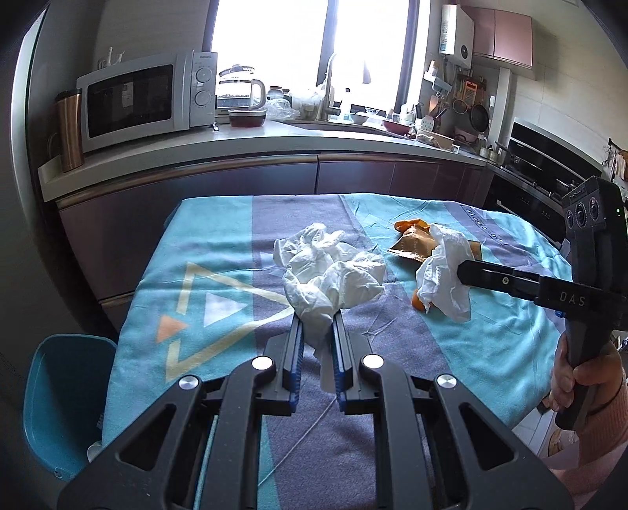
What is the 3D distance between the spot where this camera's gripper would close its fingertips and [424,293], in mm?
83

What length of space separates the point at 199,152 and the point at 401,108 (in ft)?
5.188

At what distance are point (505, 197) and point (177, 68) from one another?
71.74 inches

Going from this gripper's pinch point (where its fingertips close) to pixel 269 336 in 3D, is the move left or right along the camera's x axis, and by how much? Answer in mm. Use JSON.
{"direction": "left", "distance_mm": 39}

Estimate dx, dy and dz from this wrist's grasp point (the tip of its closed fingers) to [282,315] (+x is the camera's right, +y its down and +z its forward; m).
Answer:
(-0.030, 0.022, 0.087)

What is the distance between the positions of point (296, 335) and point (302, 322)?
11 mm

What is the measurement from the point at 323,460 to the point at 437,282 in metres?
0.149

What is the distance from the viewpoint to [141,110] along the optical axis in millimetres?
445

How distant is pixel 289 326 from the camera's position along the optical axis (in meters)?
0.201

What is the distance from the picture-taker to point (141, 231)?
0.475 meters

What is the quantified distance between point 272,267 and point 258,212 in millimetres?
139

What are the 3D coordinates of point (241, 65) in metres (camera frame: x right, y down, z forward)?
(-0.293, -0.742, 0.703)

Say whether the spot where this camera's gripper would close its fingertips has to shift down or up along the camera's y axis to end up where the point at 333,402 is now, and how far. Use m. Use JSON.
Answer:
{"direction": "down", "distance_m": 0.075}

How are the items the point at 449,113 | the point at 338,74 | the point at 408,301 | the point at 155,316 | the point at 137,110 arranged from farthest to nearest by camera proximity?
the point at 449,113 → the point at 338,74 → the point at 137,110 → the point at 408,301 → the point at 155,316

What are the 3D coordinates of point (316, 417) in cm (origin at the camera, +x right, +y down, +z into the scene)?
(0.1, 11.7, 14.4)

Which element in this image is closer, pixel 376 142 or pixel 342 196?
pixel 342 196

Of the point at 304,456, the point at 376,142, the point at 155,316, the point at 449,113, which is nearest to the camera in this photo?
the point at 304,456

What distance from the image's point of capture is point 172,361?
156 mm

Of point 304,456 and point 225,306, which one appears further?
point 225,306

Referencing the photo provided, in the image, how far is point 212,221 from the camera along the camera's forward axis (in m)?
0.336

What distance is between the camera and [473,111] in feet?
4.775

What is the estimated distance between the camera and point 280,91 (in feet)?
3.193

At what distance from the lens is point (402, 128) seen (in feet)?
3.673

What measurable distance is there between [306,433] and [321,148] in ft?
2.128

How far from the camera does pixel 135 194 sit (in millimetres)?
423

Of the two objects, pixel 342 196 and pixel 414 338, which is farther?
pixel 342 196

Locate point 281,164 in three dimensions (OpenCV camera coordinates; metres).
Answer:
(-0.088, -0.234, 0.595)
